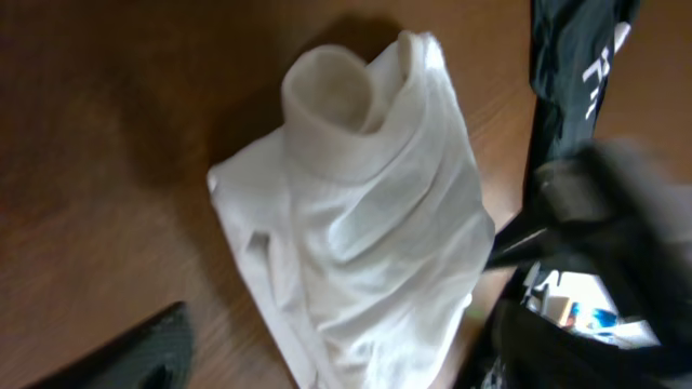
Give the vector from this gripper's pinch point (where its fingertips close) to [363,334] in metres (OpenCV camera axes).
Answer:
(0.009, 0.028, 0.061)

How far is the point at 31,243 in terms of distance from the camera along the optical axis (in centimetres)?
9.5

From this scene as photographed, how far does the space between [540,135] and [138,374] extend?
1.749ft

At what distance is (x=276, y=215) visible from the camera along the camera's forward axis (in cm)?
13.6

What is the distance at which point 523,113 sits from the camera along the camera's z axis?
1.398ft

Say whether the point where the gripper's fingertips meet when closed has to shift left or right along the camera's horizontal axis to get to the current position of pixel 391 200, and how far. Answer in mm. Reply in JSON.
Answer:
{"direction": "right", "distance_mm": 21}

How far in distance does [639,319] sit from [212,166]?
0.643 ft

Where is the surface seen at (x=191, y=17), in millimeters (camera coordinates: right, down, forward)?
(-51, -58, 114)

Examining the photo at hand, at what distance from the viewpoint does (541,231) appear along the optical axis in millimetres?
202

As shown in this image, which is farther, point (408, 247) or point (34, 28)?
point (408, 247)

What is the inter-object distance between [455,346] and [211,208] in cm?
37.3

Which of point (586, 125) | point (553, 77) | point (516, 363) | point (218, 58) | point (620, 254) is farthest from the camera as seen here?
point (586, 125)

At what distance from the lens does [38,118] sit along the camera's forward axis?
9.1 cm

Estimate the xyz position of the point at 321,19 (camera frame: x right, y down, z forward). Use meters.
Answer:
(-0.011, -0.078, 0.156)

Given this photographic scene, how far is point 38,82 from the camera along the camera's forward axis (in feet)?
0.294

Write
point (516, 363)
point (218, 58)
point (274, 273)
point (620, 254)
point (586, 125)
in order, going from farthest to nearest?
point (586, 125), point (620, 254), point (274, 273), point (218, 58), point (516, 363)

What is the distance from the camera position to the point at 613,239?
17.3 centimetres

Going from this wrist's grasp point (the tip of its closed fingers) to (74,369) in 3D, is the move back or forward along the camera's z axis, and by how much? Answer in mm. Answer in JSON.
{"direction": "back", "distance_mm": 34}

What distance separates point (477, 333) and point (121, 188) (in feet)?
1.562

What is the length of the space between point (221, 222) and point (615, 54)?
2.294ft

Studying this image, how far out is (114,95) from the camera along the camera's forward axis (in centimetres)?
10.2

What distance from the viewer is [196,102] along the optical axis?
0.121 metres

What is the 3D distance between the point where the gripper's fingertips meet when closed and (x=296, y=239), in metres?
0.050

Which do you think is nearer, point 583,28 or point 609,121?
point 583,28

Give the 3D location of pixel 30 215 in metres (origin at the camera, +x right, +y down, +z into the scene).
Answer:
(-0.085, 0.005, 0.094)

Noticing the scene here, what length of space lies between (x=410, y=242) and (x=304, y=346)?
0.071m

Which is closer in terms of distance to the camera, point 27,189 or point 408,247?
point 27,189
